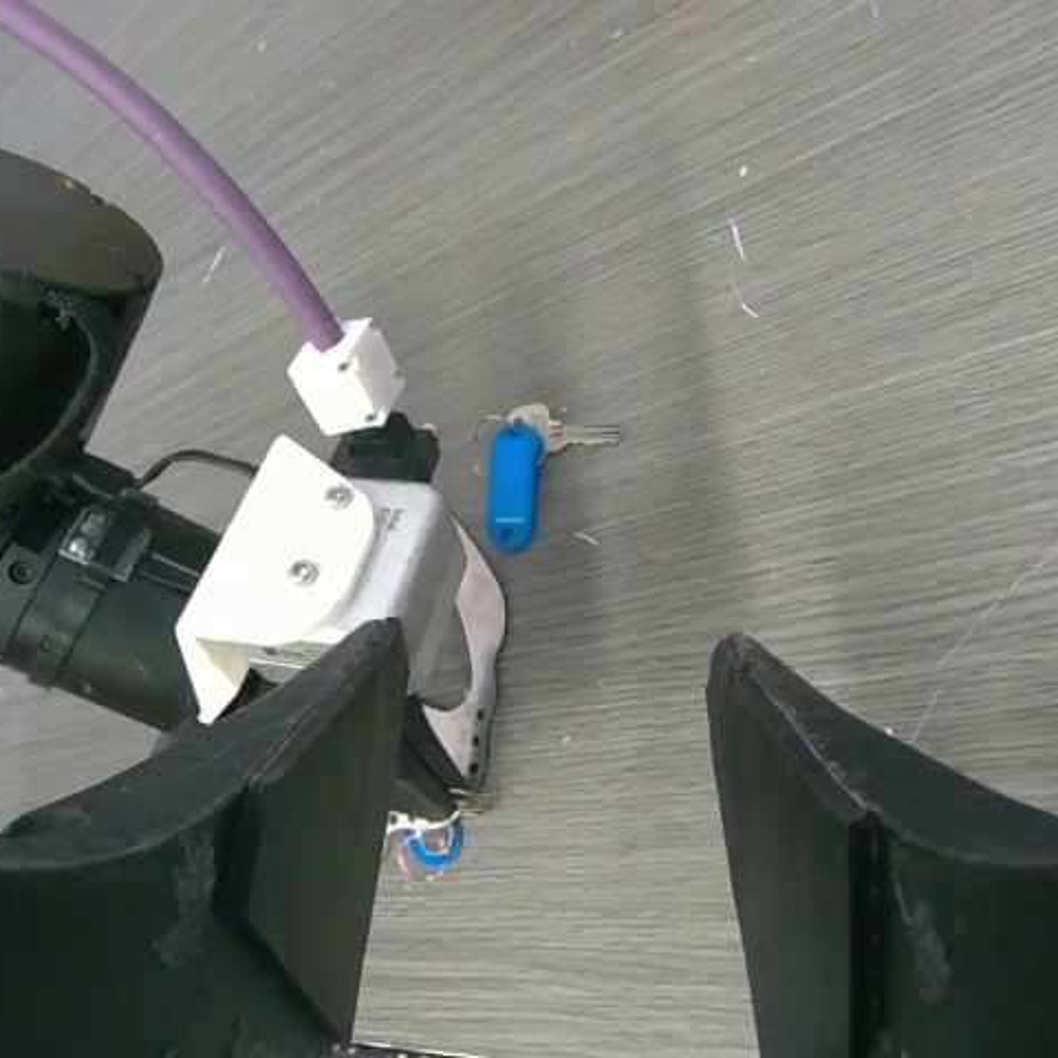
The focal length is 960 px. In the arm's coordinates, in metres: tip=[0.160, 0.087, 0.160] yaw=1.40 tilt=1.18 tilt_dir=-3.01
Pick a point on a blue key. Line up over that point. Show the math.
Blue key: pixel (516, 441)
Where the gripper would land: (877, 693)
Gap right in the image: about -0.127 m
Gap up in the image: about 0.096 m
Image right, in the arm's axes = (cos(yaw), sin(yaw)) = (cos(1.40), sin(1.40)) = (0.170, 0.985)
Image up, in the arm's axes = (-sin(yaw), cos(yaw)) = (-0.985, 0.170)
Move = gap right * image right + gap up * image up = -0.127 * (0.170, 0.985) + 0.096 * (-0.985, 0.170) = (-0.116, -0.109) m
Goal = tip + move = (0.160, 0.087) + (-0.116, -0.109) = (0.044, -0.022) m
Length of the move = sqrt((-0.116)^2 + (-0.109)^2) = 0.159 m
Lined up to begin with (within 0.02 m)? 0.159 >= 0.02, so no
